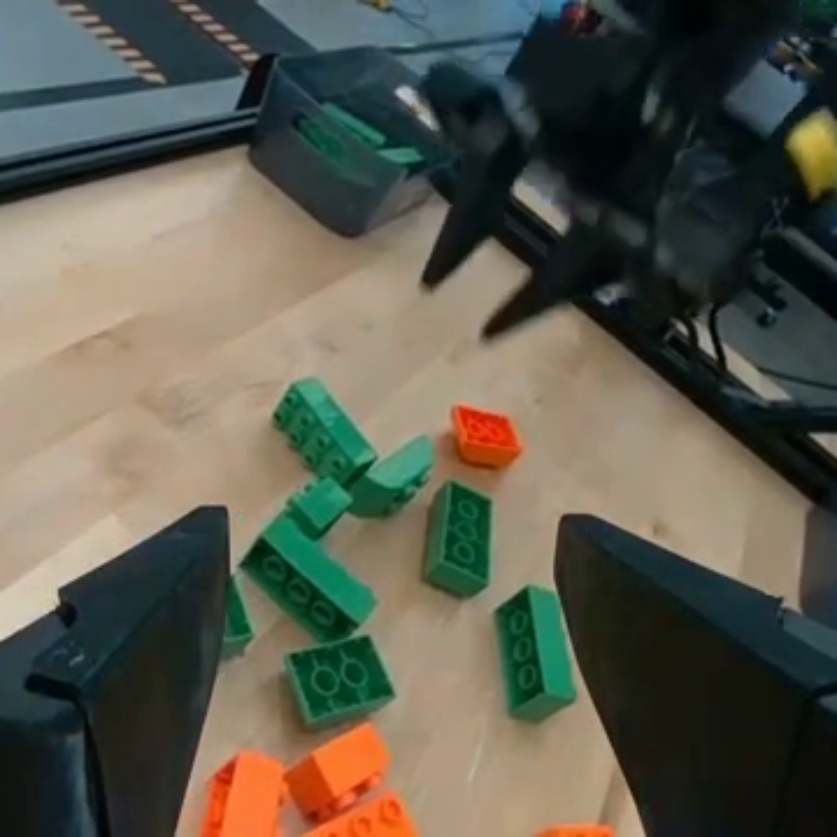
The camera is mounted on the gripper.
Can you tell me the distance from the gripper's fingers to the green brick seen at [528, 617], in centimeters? roughly 33.1 cm
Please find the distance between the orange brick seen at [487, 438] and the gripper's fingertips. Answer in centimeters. roughly 40.9 cm
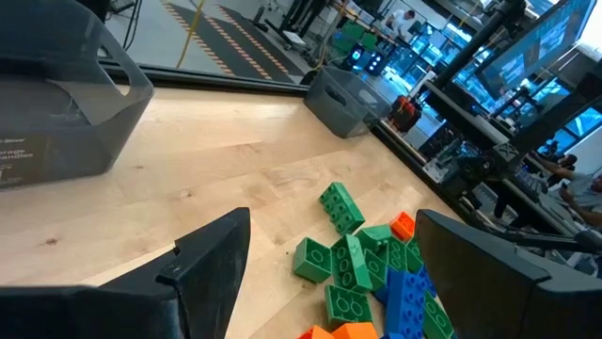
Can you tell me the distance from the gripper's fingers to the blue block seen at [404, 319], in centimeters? roughly 24.5 cm
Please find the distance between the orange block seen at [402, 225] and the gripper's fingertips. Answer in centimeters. roughly 37.2 cm
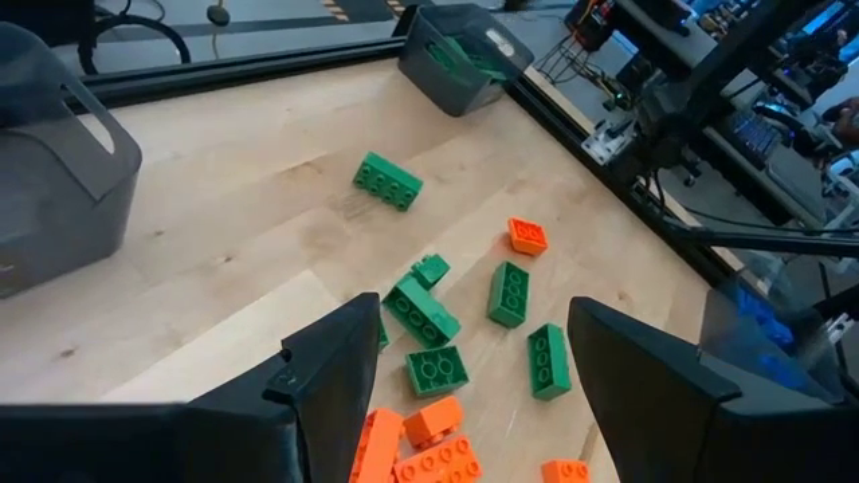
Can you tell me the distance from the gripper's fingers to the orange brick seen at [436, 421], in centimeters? roughly 22.2 cm
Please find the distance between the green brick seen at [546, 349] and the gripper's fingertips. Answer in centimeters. roughly 32.5 cm
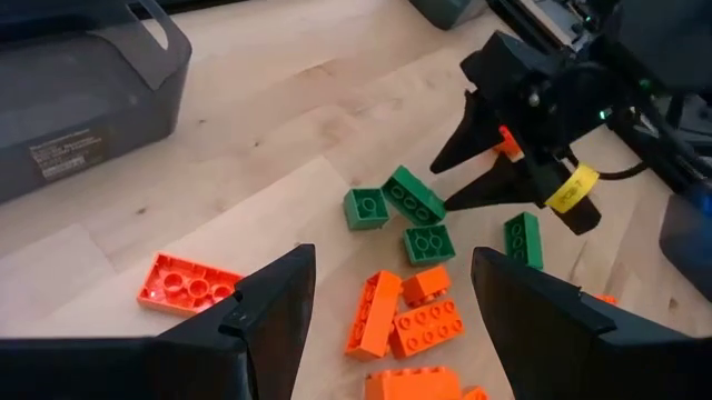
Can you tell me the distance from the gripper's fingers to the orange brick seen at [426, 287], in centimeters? roughly 20.2 cm
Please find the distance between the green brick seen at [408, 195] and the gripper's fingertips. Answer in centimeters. roughly 24.9 cm
